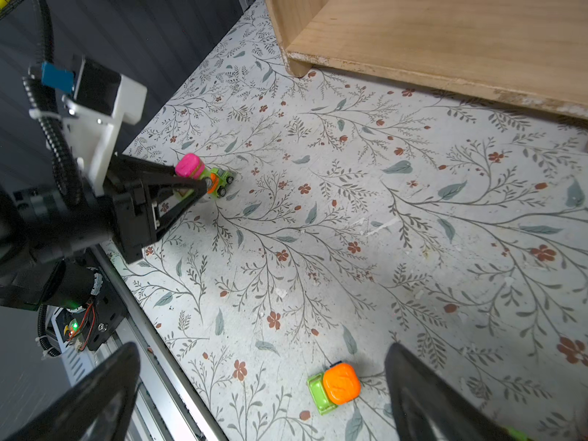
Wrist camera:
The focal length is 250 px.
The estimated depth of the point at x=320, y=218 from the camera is 33.1cm.
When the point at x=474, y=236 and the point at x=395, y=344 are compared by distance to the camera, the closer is the point at x=395, y=344.
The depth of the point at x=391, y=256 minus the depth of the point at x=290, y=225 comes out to -4.8cm.
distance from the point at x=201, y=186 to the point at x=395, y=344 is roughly 22.9cm
